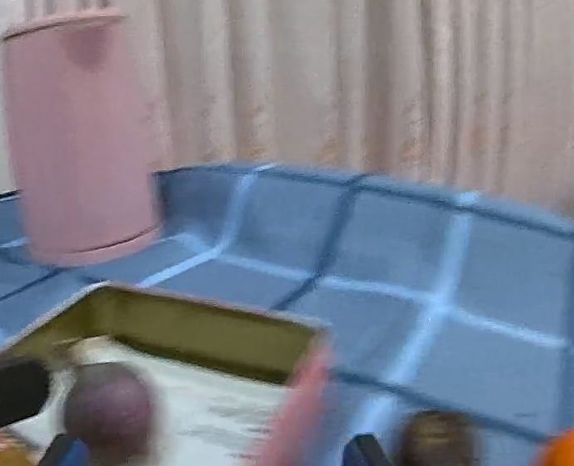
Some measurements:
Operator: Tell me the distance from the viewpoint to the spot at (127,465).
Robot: 0.209 m
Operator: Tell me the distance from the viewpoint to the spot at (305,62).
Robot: 1.281 m
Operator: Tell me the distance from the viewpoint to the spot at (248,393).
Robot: 0.266 m
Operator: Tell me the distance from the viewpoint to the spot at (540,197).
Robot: 2.021 m
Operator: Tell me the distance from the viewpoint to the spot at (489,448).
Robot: 0.229 m
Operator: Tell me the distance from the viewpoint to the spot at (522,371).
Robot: 0.289 m
